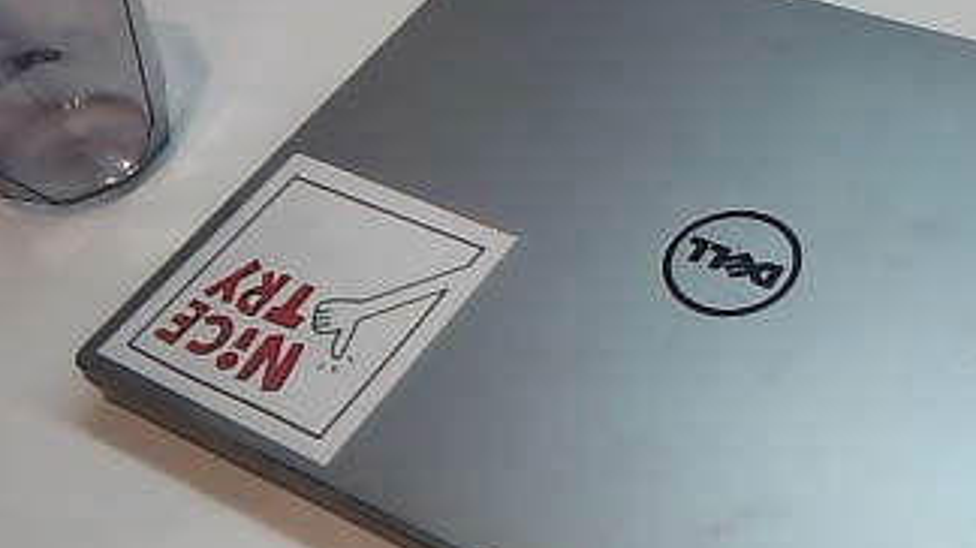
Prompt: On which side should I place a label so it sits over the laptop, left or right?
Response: right

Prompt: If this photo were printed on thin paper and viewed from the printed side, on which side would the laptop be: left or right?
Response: right

